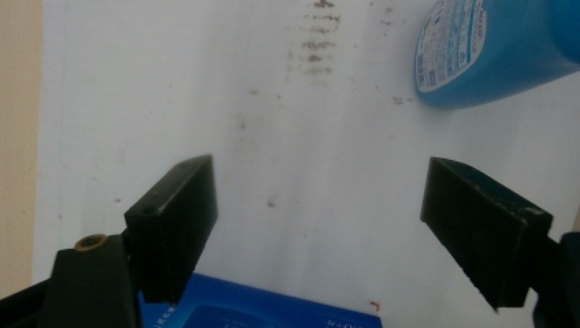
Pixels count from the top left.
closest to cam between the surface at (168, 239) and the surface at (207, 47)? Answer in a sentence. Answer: Comparing the surface at (168, 239) and the surface at (207, 47), the smaller distance from the camera belongs to the surface at (168, 239).
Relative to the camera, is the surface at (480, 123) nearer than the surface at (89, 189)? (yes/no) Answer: yes
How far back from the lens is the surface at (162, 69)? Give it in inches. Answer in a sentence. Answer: Judging by eye, the surface at (162, 69) is 11 inches from the camera.
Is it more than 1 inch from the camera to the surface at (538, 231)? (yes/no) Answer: yes
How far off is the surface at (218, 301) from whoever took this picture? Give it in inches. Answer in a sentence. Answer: The surface at (218, 301) lies at roughly 10 inches from the camera.
